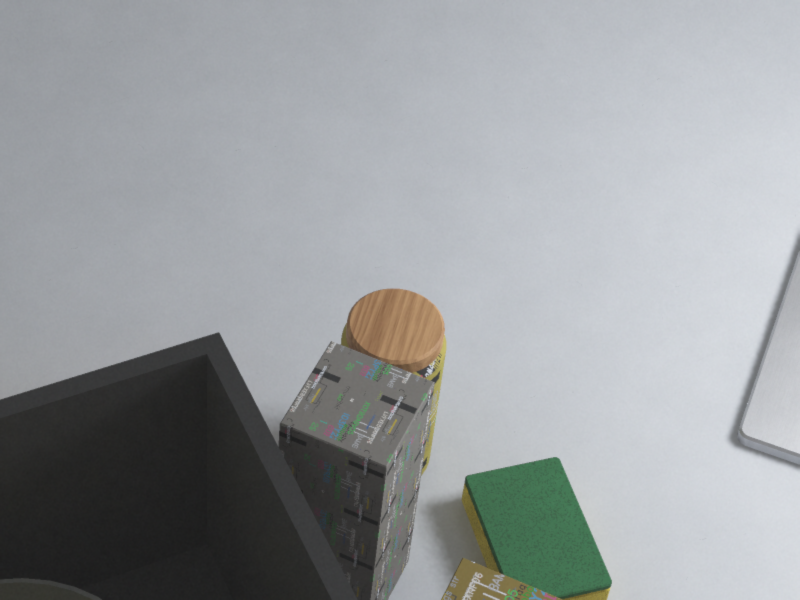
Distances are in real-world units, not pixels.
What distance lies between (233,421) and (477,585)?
0.715 ft

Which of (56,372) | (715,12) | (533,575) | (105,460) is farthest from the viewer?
(715,12)

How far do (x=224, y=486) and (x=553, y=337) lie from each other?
1.177 feet

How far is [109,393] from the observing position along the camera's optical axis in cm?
118.6

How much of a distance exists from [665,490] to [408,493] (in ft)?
0.816

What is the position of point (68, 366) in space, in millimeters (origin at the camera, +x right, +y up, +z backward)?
(-251, -50, -1461)

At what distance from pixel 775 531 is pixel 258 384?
1.312 ft

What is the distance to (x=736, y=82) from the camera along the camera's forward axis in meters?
1.723

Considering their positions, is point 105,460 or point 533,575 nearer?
point 105,460

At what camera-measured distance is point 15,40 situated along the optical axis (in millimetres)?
1687

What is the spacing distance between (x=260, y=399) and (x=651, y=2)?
587 mm

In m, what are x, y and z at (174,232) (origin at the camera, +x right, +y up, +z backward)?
(-0.182, 0.054, -1.557)

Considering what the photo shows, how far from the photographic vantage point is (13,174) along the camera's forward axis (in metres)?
1.584

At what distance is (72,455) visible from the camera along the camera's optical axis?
1.216 meters

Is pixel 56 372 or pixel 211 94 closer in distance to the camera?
pixel 56 372

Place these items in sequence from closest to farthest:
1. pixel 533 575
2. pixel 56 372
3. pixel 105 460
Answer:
1. pixel 105 460
2. pixel 533 575
3. pixel 56 372

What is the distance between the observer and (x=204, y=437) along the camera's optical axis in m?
1.266

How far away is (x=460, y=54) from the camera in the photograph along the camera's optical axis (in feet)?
5.638

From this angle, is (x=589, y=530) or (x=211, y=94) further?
(x=211, y=94)

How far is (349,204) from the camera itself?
1.591m

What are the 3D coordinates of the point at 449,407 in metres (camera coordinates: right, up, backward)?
(0.038, -0.082, -1.464)

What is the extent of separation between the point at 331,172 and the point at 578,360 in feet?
0.894

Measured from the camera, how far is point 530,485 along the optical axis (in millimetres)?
1387
